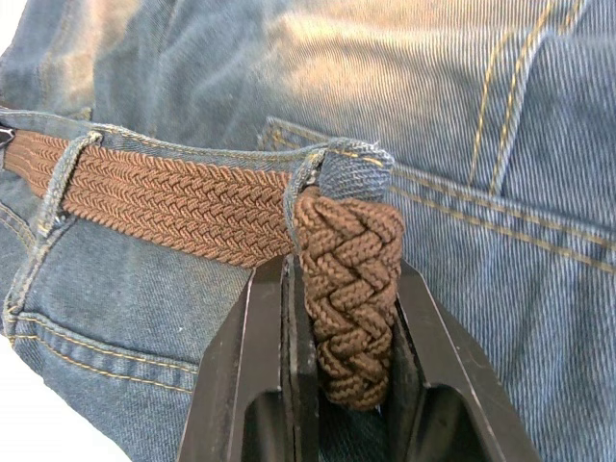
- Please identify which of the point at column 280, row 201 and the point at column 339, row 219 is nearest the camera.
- the point at column 339, row 219
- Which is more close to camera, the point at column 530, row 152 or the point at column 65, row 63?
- the point at column 530, row 152
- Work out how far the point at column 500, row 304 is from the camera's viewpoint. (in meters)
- 0.082 m
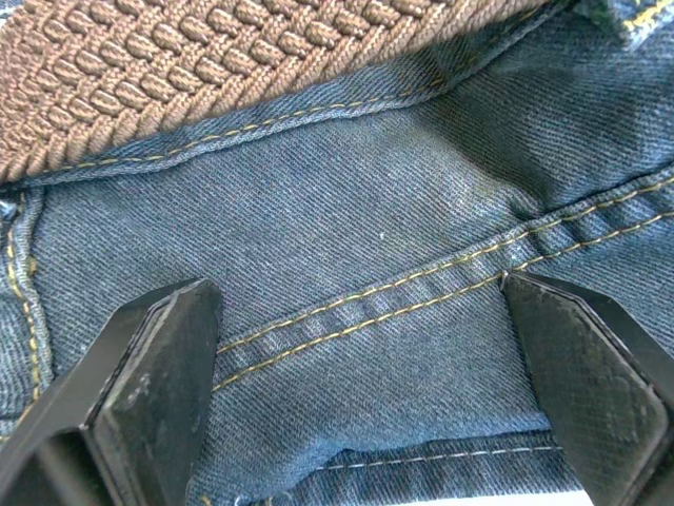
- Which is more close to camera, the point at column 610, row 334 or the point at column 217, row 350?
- the point at column 610, row 334
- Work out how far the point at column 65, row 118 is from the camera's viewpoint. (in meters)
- 0.084 m
